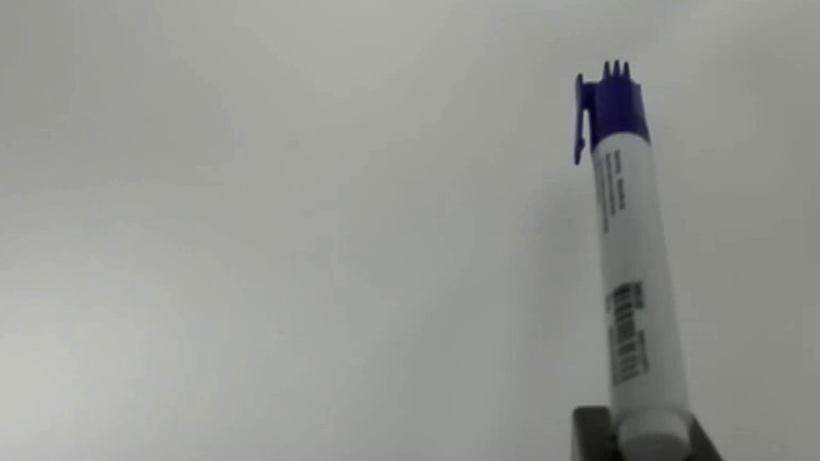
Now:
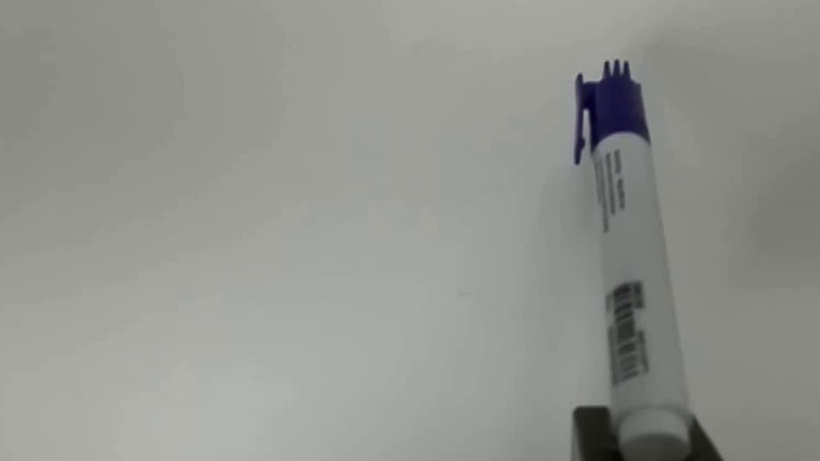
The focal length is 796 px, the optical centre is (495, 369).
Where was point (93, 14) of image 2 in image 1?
[39, 26]
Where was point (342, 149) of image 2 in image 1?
[215, 195]
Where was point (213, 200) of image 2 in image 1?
[100, 200]
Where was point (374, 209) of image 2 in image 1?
[229, 248]
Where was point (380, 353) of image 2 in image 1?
[204, 356]
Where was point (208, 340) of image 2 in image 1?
[67, 306]
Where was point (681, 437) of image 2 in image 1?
on the gripper
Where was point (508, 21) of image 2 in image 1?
[368, 144]
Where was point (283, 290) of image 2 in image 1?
[139, 286]
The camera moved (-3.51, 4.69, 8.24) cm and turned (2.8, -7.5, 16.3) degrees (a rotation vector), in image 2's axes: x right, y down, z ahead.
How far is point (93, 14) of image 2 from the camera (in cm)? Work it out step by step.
Same point in image 1: (39, 26)
Lens distortion: small
Corrected for the turn = (39, 26) rotated by (-2.8, 7.5, -16.3) degrees = (109, 207)
Parallax in y = 207 - 14 = 193 px
Pixels from centre = 207 - 369 = -162 px
Depth = (focal length * move down - pixels from centre * move ahead) / parallax = (796 * 4.69 - (-162) * 8.24) / 193 = (3733.24 - (-1334.88)) / 193 = 5068.12 / 193 = 26.3 cm
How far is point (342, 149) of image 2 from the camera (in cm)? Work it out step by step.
Same point in image 1: (215, 195)
Lens distortion: small
Corrected for the turn = (215, 195) rotated by (-2.8, 7.5, -16.3) degrees = (298, 308)
Parallax in y = 308 - 149 = 159 px
Pixels from centre = 308 - 369 = -61 px
Depth = (focal length * move down - pixels from centre * move ahead) / parallax = (796 * 4.69 - (-61) * 8.24) / 159 = (3733.24 - (-502.64)) / 159 = 4235.88 / 159 = 26.6 cm
